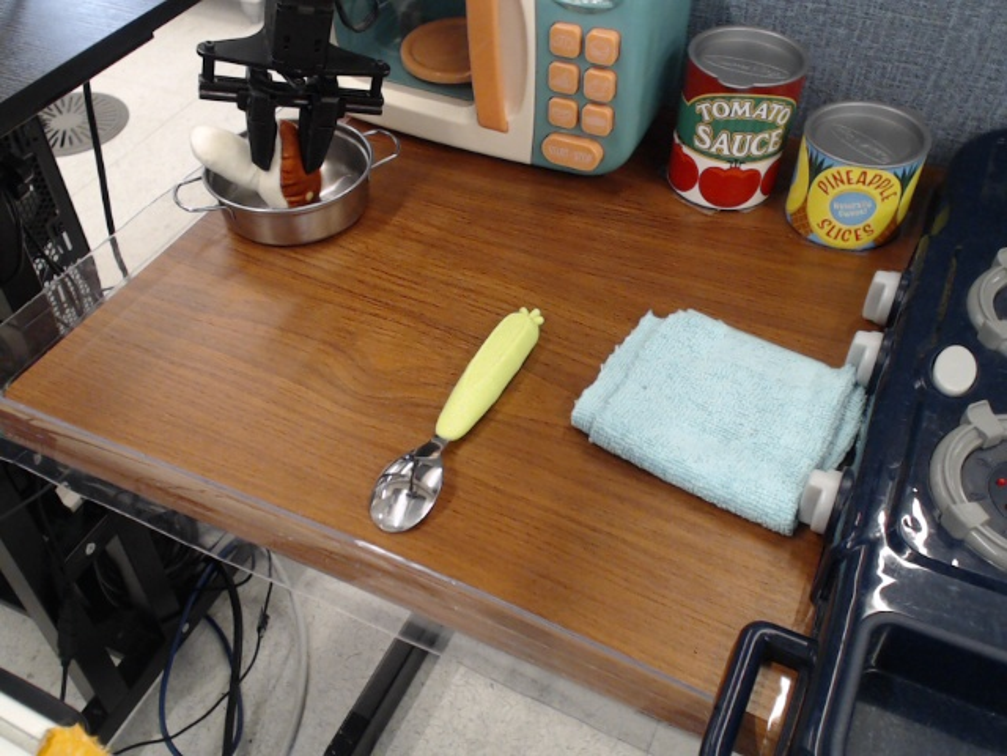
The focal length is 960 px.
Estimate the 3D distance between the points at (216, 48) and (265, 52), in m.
0.025
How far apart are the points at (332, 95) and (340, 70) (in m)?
0.015
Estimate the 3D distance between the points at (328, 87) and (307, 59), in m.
0.024
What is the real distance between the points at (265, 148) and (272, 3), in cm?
7.8
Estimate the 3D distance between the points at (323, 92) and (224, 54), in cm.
5.5
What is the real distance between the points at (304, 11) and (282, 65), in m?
0.032
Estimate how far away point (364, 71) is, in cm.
52.9
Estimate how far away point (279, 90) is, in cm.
52.7
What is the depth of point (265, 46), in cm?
52.0
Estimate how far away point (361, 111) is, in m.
0.549
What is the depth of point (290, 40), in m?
0.500
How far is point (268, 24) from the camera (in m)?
0.519
